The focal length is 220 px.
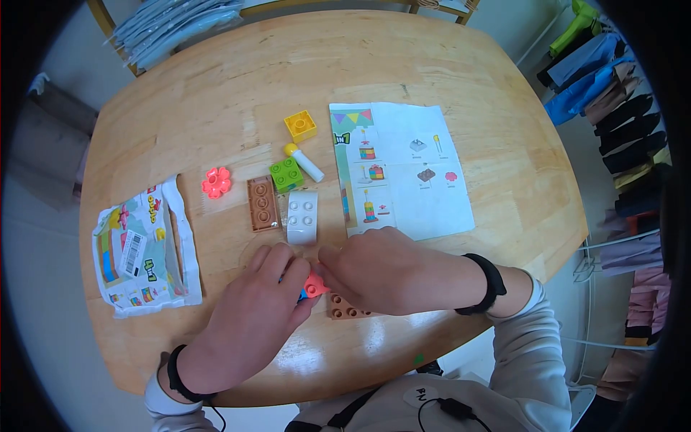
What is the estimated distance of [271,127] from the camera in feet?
0.885

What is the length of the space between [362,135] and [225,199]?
0.638 feet

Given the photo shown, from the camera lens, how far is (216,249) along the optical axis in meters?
0.238

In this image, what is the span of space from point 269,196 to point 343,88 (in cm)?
19.8

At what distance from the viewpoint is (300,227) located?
0.232m

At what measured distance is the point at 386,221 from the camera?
0.856 ft

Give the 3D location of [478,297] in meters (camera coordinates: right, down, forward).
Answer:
(0.116, 0.062, 0.152)

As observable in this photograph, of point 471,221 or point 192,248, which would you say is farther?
point 471,221

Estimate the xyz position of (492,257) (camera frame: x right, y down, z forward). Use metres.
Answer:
(0.222, 0.049, 0.267)

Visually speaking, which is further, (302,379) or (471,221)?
(471,221)

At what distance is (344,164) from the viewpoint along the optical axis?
0.881ft

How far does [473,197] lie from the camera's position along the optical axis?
27.7 cm

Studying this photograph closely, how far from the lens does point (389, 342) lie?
234 mm

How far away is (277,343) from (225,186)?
18.6cm

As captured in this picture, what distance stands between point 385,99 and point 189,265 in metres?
0.359

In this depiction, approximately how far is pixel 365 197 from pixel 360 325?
0.151 metres

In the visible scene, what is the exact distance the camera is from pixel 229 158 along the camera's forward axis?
25.8 centimetres

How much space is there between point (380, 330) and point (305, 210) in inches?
6.43

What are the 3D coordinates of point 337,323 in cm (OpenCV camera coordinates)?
(-0.4, 11.3, 23.4)

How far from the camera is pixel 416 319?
24.1 cm

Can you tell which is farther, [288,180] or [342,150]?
[342,150]
